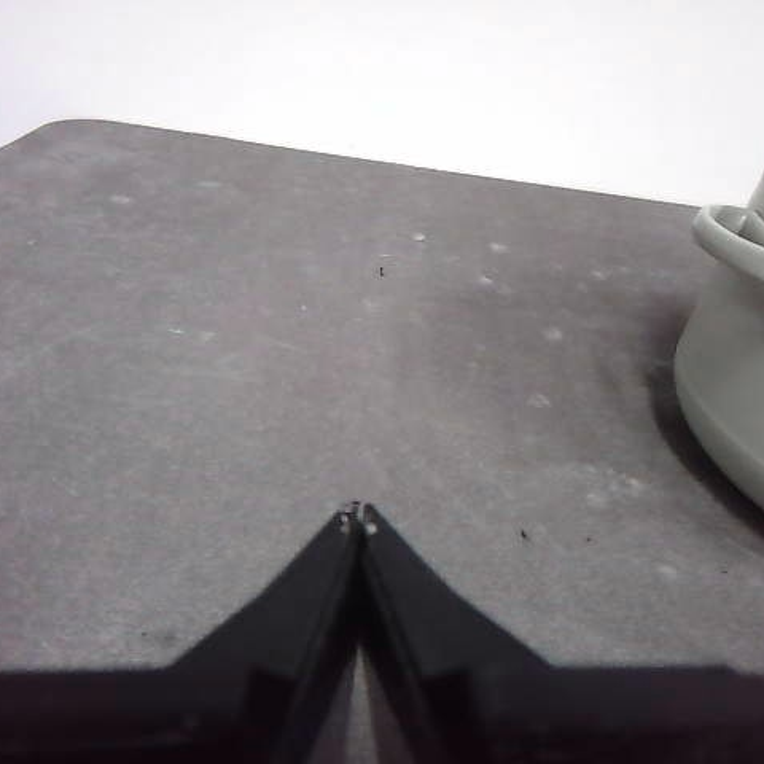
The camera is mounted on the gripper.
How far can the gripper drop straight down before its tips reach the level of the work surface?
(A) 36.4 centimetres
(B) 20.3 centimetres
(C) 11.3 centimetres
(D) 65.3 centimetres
(C)
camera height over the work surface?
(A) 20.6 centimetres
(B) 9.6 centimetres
(A)
